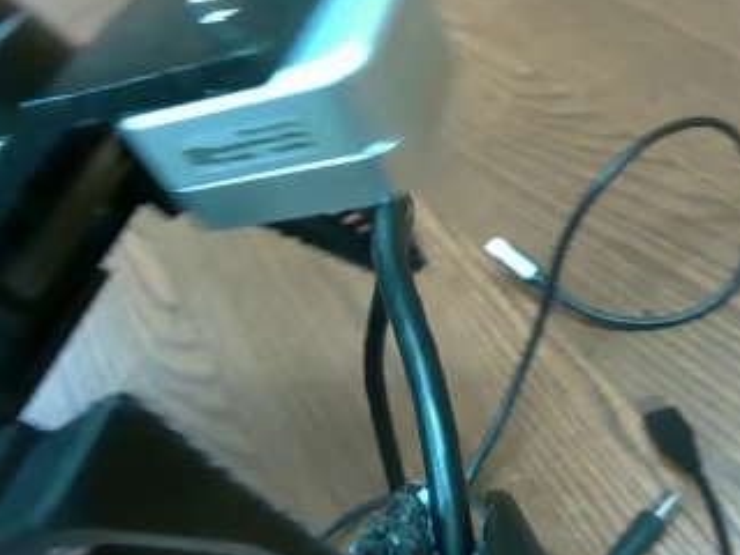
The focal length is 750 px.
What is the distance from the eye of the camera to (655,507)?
0.311 metres

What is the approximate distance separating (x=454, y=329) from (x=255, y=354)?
0.395ft

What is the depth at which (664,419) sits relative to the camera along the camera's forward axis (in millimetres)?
330

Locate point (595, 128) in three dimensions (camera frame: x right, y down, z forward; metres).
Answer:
(0.141, -0.093, 0.453)

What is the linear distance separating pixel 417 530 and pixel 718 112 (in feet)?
1.371

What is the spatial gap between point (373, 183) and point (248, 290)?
37.5cm

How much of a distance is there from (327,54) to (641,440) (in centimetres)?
28.1

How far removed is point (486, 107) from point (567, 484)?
10.57 inches

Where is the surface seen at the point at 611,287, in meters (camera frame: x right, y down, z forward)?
(0.128, 0.005, 0.383)

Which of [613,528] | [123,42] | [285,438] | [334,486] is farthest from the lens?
[285,438]

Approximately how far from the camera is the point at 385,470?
1.207 ft

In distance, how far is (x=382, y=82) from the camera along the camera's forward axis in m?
0.107

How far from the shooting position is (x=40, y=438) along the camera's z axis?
0.473 ft

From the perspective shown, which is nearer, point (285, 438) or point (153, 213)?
point (285, 438)

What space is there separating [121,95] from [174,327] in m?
0.379

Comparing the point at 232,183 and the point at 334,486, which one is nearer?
the point at 232,183

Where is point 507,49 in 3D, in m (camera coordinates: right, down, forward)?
(0.100, -0.165, 0.529)

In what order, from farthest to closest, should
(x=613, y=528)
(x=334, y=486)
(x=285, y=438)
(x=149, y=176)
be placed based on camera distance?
(x=285, y=438)
(x=334, y=486)
(x=613, y=528)
(x=149, y=176)

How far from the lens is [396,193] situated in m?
0.116

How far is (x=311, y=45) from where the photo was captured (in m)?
0.108

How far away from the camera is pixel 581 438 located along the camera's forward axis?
0.343m

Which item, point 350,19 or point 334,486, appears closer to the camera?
point 350,19

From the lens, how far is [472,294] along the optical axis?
0.414 metres
